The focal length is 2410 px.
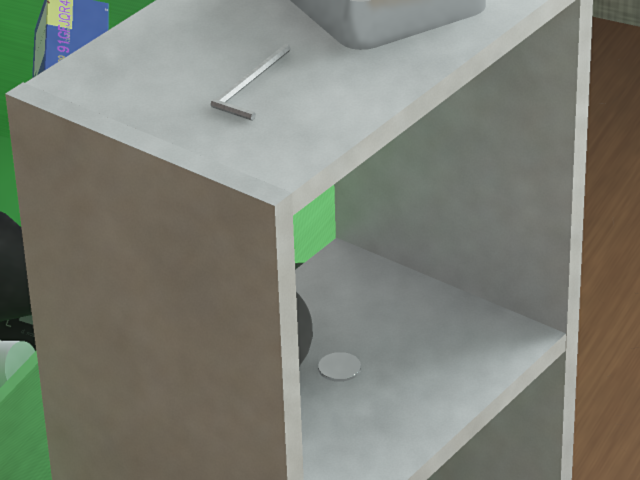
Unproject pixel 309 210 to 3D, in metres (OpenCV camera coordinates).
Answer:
(-0.007, -0.020, 1.597)

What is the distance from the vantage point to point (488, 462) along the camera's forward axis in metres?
1.391

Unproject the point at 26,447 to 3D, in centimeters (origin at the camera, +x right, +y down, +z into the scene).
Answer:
(-16.1, 11.4, 132.2)

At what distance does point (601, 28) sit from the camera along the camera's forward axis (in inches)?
79.34

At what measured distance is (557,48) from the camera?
1.204m

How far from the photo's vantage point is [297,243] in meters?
1.592

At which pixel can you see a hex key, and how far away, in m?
(244, 83), 1.094 m

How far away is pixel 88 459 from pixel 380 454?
0.485 ft

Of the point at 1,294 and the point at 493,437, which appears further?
the point at 1,294

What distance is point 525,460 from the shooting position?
4.496ft

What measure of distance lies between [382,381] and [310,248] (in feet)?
1.159

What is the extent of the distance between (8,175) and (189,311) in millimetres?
788

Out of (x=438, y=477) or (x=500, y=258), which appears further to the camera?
(x=438, y=477)

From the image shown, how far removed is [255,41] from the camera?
113.0 cm

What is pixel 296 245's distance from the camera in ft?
5.222

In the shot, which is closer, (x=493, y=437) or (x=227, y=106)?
(x=227, y=106)

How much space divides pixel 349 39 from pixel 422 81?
0.149 ft

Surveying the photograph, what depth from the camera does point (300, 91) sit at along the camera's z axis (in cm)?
109.2
